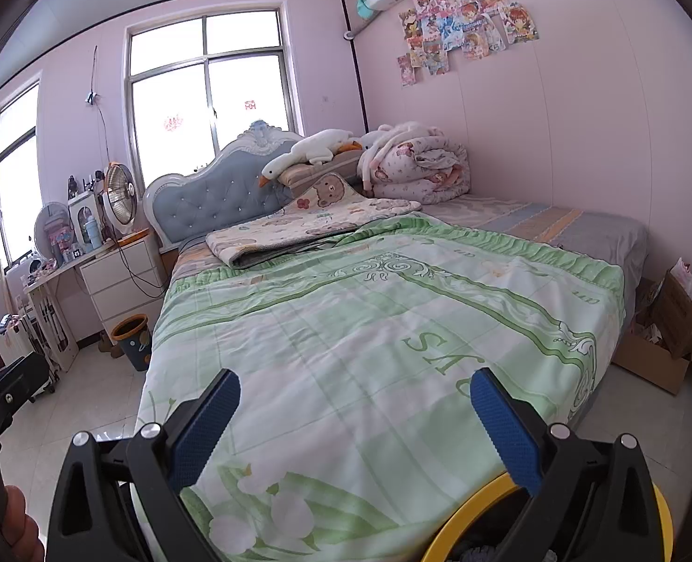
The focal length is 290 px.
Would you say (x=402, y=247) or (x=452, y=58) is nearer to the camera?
(x=402, y=247)

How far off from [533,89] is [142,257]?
261.9 cm

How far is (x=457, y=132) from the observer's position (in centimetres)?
168.3

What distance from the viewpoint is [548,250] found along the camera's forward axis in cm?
64.5

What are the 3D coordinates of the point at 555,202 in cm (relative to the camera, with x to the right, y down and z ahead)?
(116.0, -45.1, 124.6)

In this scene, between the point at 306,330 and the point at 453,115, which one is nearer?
the point at 306,330

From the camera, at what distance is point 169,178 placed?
178.7 cm

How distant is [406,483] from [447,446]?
6.2 centimetres

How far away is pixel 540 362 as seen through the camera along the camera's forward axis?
32.7cm

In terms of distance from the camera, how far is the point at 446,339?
413 mm

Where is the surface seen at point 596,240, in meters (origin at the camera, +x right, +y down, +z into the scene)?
(0.847, -0.146, 0.689)

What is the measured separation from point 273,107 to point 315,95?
1.313ft

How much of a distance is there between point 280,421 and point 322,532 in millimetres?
147

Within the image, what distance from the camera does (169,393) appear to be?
1.196ft

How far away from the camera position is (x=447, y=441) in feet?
0.851

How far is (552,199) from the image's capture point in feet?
4.128

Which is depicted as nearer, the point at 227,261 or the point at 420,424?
the point at 420,424

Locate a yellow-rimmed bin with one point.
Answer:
(448,536)

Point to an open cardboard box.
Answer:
[667, 340]
